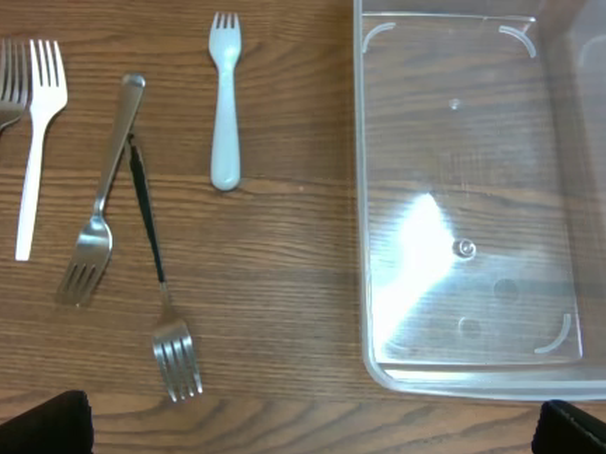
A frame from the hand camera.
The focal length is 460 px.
Query: Project the fingertip-to-metal fork at (13, 91) vector onto the approach axis: how long is it (centimeters)? Just the number.
Result: 30.1
Query: Is the white fork at (48, 76) left or right of the robot hand?
Result: left
Query: The metal fork at (13, 91) is on the left or the right of the end effector?
Result: left
Query: Report the depth value at the white fork at (48, 76). [centimeters] Just the number.
Result: 35.7
